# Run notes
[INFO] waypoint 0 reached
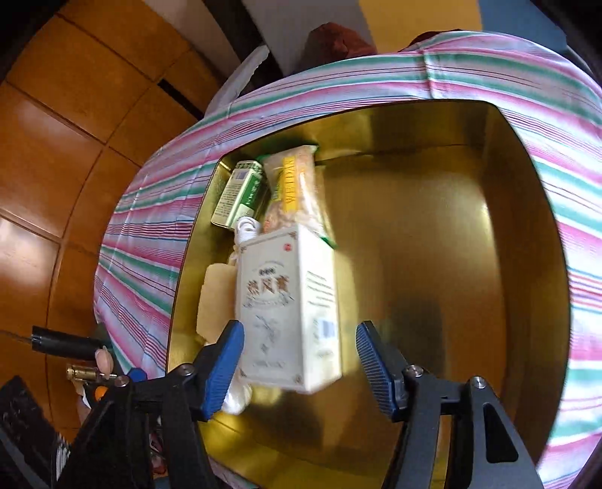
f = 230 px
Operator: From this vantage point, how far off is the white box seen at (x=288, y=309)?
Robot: about 0.128 meters
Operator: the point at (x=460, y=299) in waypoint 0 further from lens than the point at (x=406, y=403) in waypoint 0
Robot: yes
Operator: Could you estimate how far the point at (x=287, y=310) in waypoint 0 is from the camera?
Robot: about 0.128 meters
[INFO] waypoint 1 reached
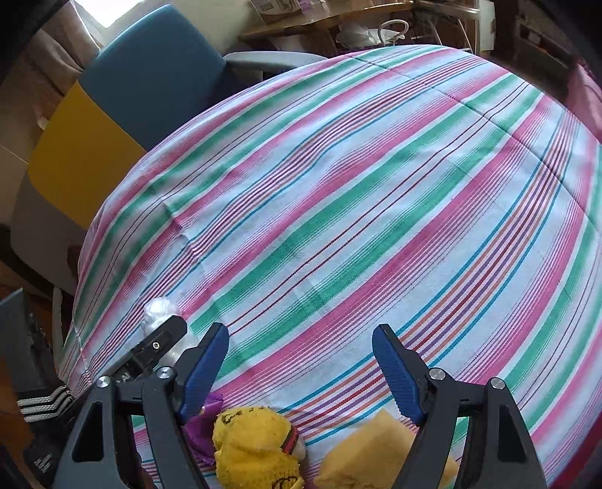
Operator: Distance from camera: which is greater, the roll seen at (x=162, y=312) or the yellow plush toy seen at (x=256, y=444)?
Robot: the roll
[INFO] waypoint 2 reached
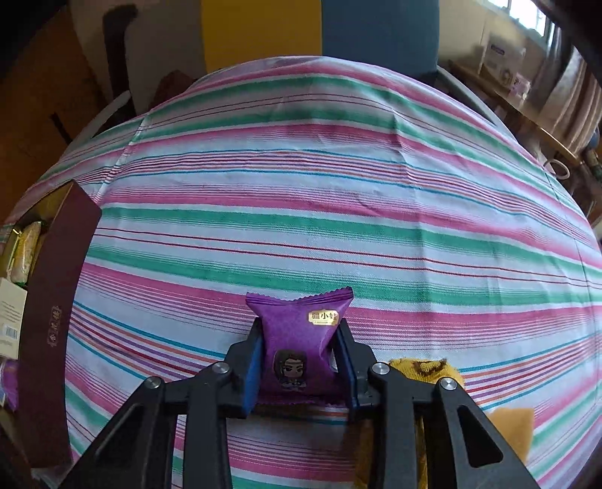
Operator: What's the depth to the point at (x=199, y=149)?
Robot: about 0.210 meters
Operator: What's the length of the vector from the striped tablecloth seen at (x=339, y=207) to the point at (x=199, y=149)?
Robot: about 0.162 meters
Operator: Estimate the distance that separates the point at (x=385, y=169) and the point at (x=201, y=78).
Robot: about 0.355 meters
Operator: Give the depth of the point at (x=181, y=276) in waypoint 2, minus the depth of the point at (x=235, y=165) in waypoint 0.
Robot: -0.083 meters
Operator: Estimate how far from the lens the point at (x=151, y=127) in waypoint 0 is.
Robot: about 0.723 meters
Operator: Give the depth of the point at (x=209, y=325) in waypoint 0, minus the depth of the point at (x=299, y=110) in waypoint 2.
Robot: -0.034 meters
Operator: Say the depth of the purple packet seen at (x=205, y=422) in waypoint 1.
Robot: about 0.145 meters
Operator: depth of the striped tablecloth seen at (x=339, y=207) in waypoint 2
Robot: about 0.171 meters
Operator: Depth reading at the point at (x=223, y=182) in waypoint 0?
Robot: about 0.229 meters
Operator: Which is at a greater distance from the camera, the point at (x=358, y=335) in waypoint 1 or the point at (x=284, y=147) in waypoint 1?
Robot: the point at (x=284, y=147) in waypoint 1
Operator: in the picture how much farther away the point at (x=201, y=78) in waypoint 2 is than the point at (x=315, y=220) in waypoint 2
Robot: about 0.115 meters
